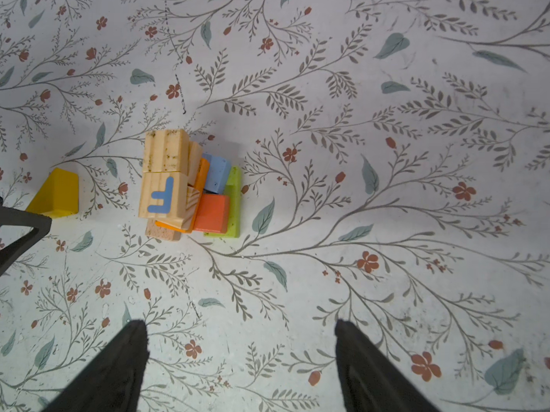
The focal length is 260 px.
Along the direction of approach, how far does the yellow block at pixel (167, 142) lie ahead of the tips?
~11.8 cm
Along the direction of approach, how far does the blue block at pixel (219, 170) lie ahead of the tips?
~14.1 cm
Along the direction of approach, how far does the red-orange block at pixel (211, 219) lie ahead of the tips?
~11.7 cm
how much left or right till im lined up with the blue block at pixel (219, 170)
left: 1.6 cm
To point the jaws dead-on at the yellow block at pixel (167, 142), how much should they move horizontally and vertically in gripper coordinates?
left: 5.0 cm / up: 3.2 cm
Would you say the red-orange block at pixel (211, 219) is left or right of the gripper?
left
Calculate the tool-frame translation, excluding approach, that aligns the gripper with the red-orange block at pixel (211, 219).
left: 2.2 cm / down: 2.9 cm
